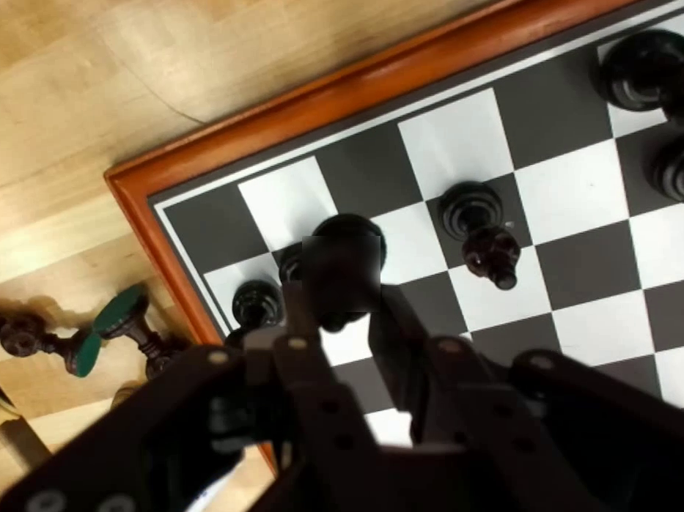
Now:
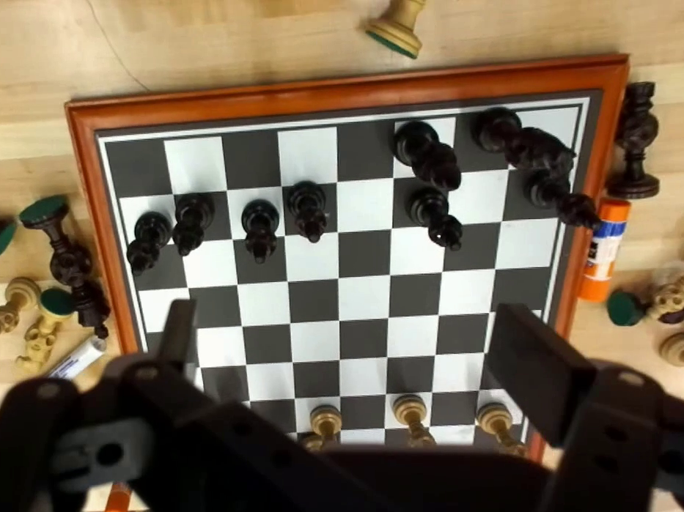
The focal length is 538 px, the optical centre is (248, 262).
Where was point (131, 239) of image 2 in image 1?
[232, 323]
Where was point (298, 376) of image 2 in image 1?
hidden
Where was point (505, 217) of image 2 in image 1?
out of view
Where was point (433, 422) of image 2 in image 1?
out of view
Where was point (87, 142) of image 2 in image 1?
[144, 213]
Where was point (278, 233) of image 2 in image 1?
[434, 269]
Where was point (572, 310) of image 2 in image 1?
out of view
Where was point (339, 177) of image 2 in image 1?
[516, 162]
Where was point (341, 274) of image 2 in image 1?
[555, 304]
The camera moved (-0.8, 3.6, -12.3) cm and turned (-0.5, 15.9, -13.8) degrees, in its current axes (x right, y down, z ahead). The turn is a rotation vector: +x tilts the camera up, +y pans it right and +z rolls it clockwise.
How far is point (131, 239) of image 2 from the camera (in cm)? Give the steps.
Match in image 1: (232, 323)
Lens distortion: small
Without the rotation = (232, 323) rotated by (0.5, -15.9, 13.8) degrees = (64, 297)
Disparity in x = 64 - 131 = -67 px
Pixels from centre = 64 - 248 = -184 px
Depth = (focal length * move right - pixels from centre * move ahead) / disparity = (538 * (-0.8) - (-184) * (-12.3)) / (-67) = (-430.4 - 2263.2) / (-67) = -2693.6 / (-67) = 40.2 cm
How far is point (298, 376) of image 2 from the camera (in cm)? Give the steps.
Match in image 1: hidden, so can't triangulate
Estimated depth ~ 46.7 cm
